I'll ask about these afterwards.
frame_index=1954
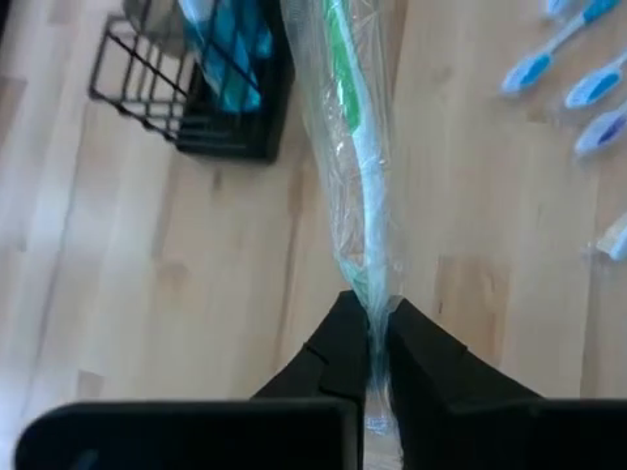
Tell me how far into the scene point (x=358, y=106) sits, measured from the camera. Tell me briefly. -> About 118 mm.
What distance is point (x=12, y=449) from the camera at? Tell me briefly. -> Somewhere near 337 mm.
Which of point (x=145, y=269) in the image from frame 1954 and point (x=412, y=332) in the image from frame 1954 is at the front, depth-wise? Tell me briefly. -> Point (x=412, y=332) in the image from frame 1954 is in front.
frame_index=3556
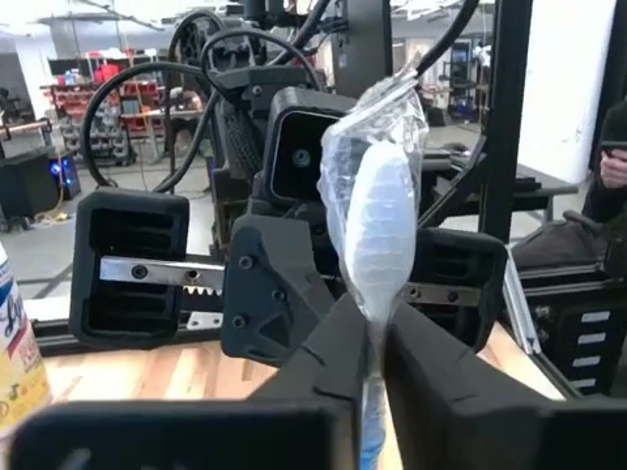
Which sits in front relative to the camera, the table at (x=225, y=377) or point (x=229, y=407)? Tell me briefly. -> Point (x=229, y=407) is in front.
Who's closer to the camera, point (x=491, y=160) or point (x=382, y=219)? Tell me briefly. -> Point (x=382, y=219), by the look of it.
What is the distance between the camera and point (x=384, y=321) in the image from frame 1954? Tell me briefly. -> That's 91 mm.
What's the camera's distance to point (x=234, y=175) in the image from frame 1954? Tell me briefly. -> Close to 330 mm.
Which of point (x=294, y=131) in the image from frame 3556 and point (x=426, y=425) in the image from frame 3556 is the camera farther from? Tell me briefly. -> Point (x=294, y=131) in the image from frame 3556, I'd say.
